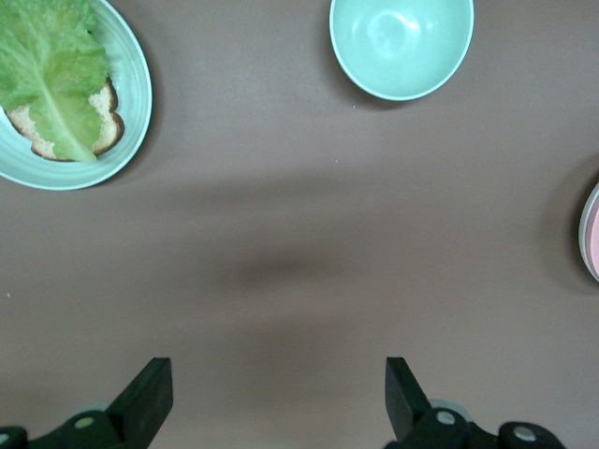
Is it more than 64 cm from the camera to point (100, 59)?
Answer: No.
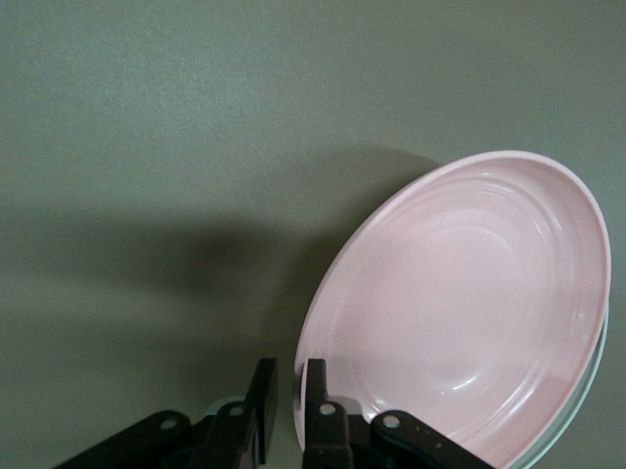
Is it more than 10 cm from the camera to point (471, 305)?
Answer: Yes.
